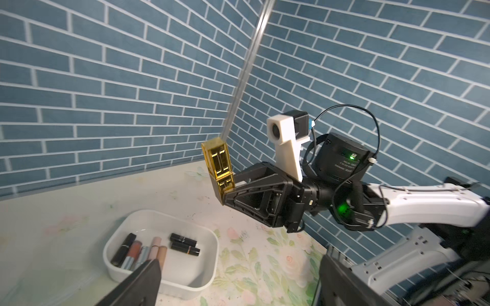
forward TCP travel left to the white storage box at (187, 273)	212mm.
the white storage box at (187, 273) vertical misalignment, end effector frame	345mm down.
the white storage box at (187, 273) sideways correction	132mm to the left.
